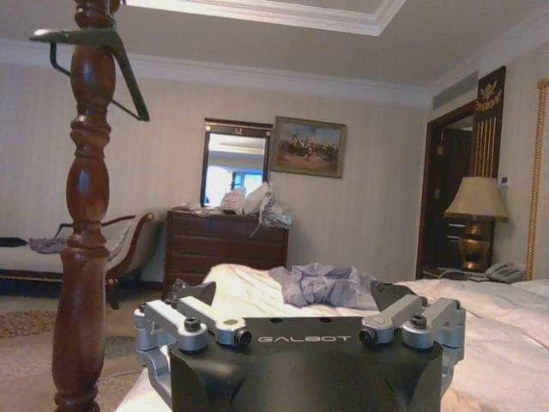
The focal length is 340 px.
**For this image, is pixel (383, 68) less than 5.6 m away from the camera? Answer yes or no.**
Yes

**For this image, determine the depth of pixel (170, 75).**
Roughly 3.50 m

**between pixel (506, 15) and pixel (141, 39) which is further from camera**
Pixel (141, 39)

**I'm checking: pixel (130, 200) further than 1.7 m from the camera? Answer yes or no.**
Yes

**Estimate how far from the lens pixel (40, 242) is.**
Roughly 3.08 m

**Estimate depth: pixel (298, 97).**
Roughly 3.62 m

**Any idea how far pixel (40, 242) is from pixel (141, 39)?**
Roughly 2.09 m

